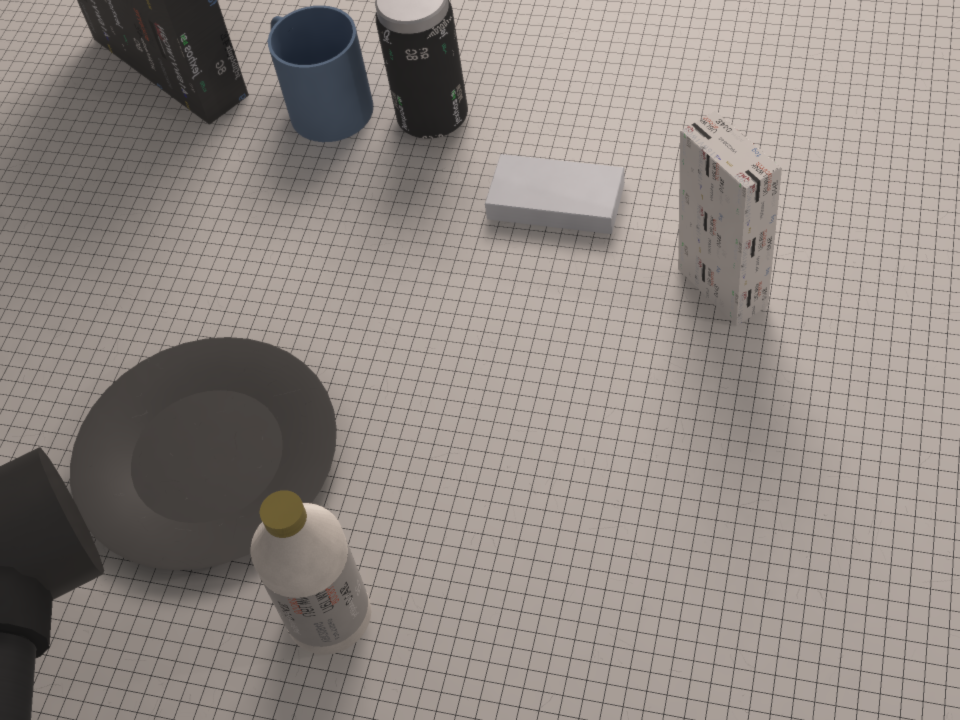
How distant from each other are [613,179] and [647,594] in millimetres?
406

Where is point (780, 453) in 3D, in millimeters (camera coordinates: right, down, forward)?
(242, 75, 1144)

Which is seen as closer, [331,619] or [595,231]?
[331,619]

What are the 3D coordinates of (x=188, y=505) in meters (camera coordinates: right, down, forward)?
(-0.241, 0.120, 1.170)

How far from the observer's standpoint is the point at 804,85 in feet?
4.504

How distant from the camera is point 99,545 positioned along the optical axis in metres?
1.162

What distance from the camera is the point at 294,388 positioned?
3.990 feet

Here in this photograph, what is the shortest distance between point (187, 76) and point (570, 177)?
1.284 feet

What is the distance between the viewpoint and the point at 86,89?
1.478 meters

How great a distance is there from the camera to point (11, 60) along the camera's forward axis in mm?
1516

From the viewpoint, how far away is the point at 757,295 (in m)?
1.203

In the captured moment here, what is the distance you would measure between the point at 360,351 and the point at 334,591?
0.946 feet

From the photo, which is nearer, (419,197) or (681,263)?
(681,263)

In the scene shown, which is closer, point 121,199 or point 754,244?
point 754,244

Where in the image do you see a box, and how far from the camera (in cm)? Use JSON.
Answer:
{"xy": [555, 193], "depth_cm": 129.7}

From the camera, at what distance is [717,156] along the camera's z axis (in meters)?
1.097

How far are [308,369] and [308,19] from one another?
1.217 feet

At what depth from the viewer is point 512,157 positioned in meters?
1.328
